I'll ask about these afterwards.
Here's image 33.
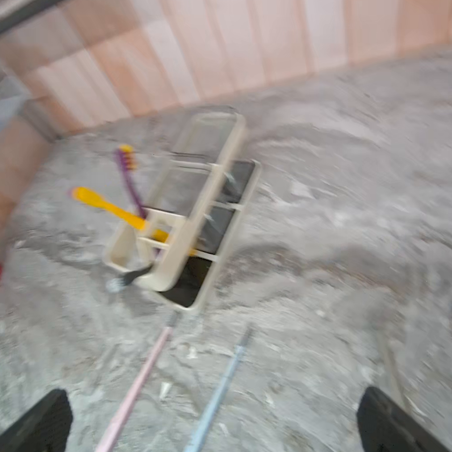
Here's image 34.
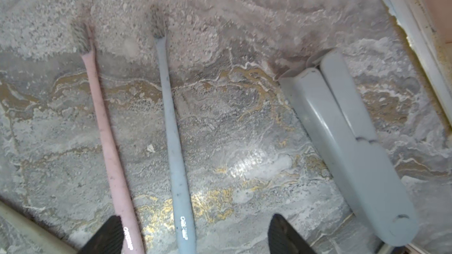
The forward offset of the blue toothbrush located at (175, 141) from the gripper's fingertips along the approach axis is 7.3 centimeters.
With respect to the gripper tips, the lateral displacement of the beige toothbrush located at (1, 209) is 14.9 centimeters to the left.
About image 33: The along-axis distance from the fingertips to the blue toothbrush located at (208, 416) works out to 14.8 centimeters.
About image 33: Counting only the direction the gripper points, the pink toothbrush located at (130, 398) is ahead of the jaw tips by 18.9 centimeters.
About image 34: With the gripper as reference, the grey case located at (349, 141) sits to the right.
